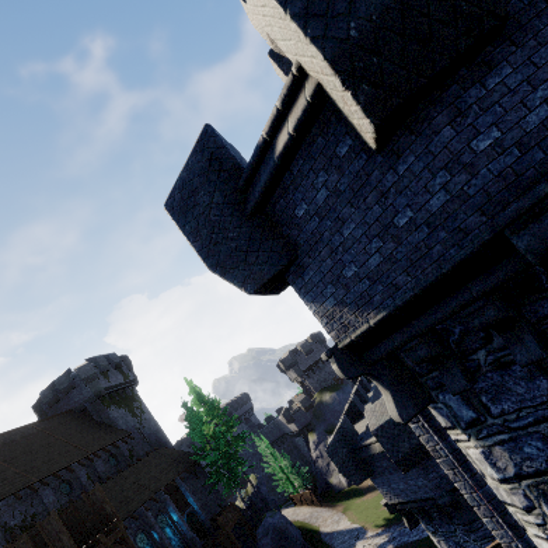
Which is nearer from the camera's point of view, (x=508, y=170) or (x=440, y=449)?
(x=508, y=170)

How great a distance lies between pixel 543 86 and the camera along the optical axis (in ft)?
11.7

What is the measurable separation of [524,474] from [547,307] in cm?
237

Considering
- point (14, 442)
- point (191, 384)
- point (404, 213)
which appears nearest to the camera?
point (404, 213)

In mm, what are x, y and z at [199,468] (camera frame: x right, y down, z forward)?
(-7259, 19665, 45523)

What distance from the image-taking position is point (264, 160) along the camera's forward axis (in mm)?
5592

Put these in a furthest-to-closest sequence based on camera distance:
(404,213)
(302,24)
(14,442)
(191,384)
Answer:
(191,384), (14,442), (404,213), (302,24)

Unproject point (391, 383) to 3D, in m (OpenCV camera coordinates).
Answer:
(1.61, 1.48, 5.90)

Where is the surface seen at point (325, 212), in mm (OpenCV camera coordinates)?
(628, -715, 5209)

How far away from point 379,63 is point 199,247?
3518 millimetres

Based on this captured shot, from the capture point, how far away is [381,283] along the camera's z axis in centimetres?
500

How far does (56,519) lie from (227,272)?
69.6ft

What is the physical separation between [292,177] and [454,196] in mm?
2073

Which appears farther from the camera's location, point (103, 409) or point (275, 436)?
point (275, 436)

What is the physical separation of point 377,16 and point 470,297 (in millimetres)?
2666

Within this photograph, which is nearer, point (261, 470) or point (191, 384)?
point (191, 384)

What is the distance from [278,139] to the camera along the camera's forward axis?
204 inches

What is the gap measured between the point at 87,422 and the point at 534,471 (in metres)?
46.3

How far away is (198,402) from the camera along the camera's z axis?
50064mm

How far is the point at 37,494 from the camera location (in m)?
33.5

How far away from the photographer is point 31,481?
109 feet

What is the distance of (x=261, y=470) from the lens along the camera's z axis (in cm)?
6998

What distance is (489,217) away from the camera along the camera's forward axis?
3.76 meters
